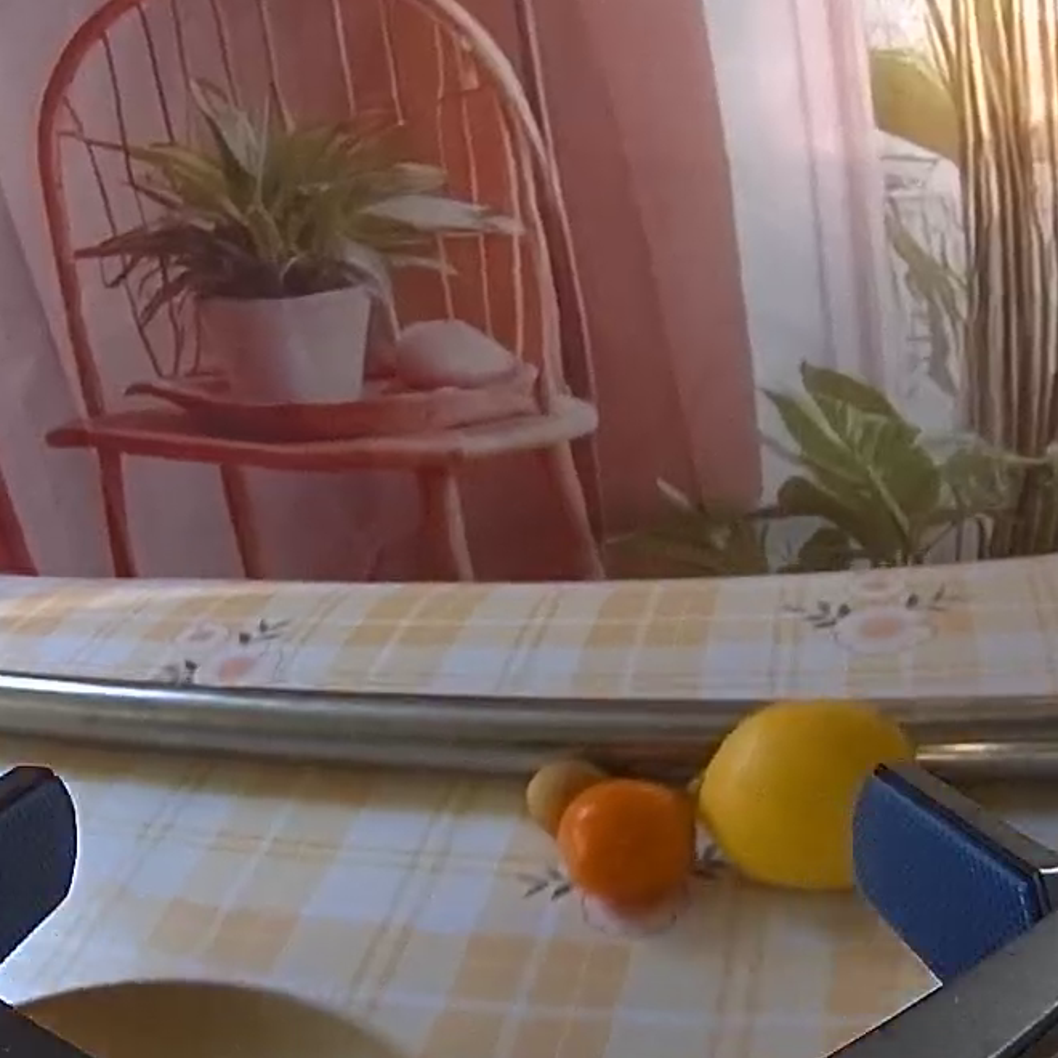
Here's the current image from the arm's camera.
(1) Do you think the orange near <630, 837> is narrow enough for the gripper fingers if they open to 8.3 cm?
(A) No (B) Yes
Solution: (B) Yes
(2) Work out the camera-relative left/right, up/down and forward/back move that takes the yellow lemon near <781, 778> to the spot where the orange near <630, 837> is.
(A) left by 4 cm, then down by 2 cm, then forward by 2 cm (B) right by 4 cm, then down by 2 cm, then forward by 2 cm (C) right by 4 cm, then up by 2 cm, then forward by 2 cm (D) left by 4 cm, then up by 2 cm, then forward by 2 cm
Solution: (A) left by 4 cm, then down by 2 cm, then forward by 2 cm
